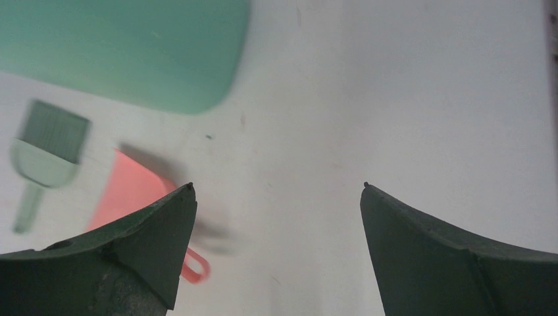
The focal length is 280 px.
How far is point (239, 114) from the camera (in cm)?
35.4
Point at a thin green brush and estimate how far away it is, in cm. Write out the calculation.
Position in the image: (47, 147)
Edge pixels: (19, 232), (60, 108)
Apparent span = sqrt((60 - 19)^2 + (232 - 108)^2) = 131 px
True span ≈ 20.1 cm
Depth = focal length * true span / apparent span = 280 * 20.1 / 131 = 43.0 cm
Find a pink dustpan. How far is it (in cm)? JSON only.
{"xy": [136, 187], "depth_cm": 38.3}
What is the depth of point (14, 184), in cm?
44.1
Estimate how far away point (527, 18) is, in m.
0.284
